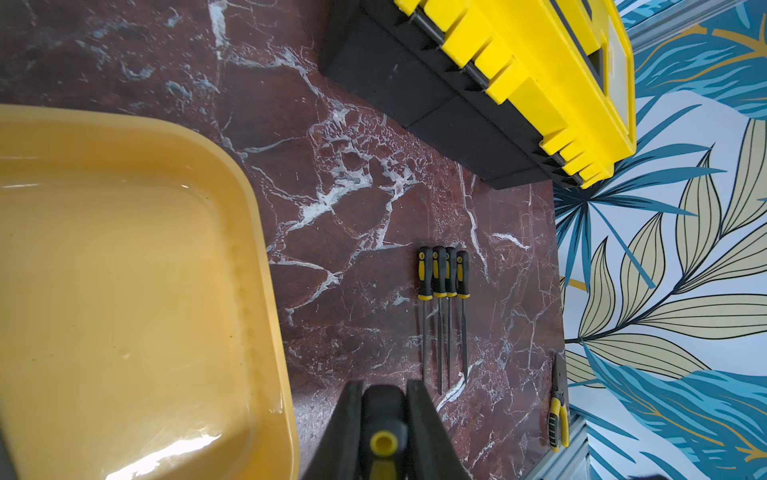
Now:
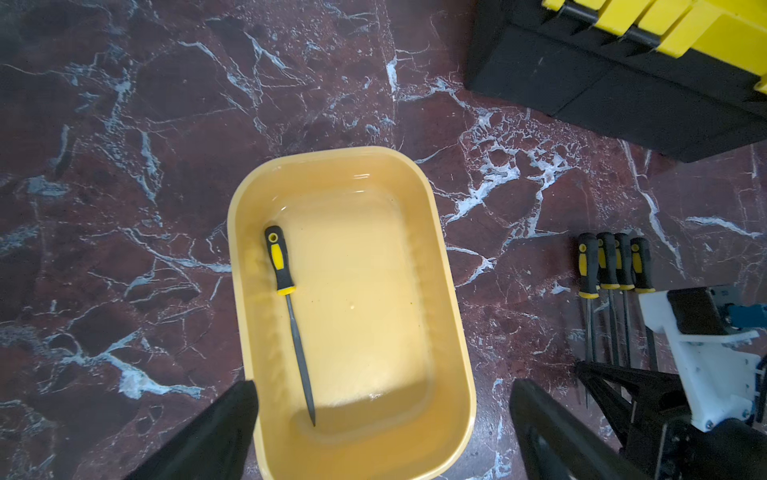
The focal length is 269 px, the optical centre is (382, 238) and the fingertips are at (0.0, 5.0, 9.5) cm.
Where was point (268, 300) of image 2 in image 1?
out of view
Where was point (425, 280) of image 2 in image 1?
[248, 306]
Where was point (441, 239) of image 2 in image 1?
[262, 255]
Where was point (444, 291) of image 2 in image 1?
[265, 322]
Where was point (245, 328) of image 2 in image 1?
out of view
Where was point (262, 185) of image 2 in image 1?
out of view
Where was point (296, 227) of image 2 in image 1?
out of view
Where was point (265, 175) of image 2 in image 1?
out of view
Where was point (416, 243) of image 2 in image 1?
[239, 258]
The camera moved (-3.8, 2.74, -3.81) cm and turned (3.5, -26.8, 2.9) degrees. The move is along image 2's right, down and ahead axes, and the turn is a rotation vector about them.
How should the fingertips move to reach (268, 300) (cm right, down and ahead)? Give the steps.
Match in image 1: out of view, so can't triangulate
Estimated depth ≈ 24.5 cm
Right of the camera ≈ -10.5 cm
Down from the camera ≈ 5.3 cm
Offset = (right, down, depth) - fingertips = (-10.5, 5.3, 24.5) - (0.0, 5.0, 9.5) = (-10.5, 0.3, 15.0) cm
Between the fingers? no
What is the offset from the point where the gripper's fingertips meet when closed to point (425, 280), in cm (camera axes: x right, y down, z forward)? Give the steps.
Match in image 1: (248, 306)
Lens distortion: small
Corrected for the turn = (248, 306) rotated by (-3.5, 26.8, -2.9) degrees = (386, 319)
Disparity in x = 386 - 425 = -39 px
Pixels from centre = 386 - 382 = 4 px
Depth = (focal length * move right - pixels from centre * move ahead) / disparity = (269 * (-3.8) - 4 * (-3.81)) / (-39) = (-1022.2 - (-15.24)) / (-39) = -1006.96 / (-39) = 25.8 cm
Right of the camera ≈ 4.0 cm
Down from the camera ≈ 3.7 cm
Offset = (right, down, depth) - fingertips = (4.0, 3.7, 25.8) - (0.0, 5.0, 9.5) = (4.0, -1.3, 16.3) cm
Between the fingers? no
